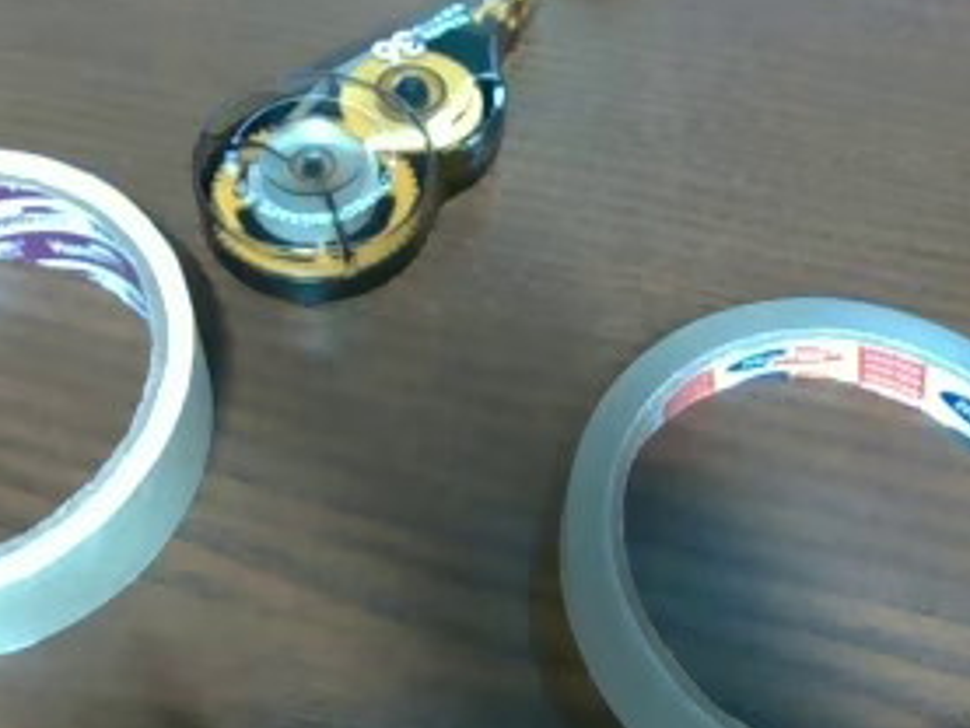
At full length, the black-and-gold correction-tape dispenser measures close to 68 mm.
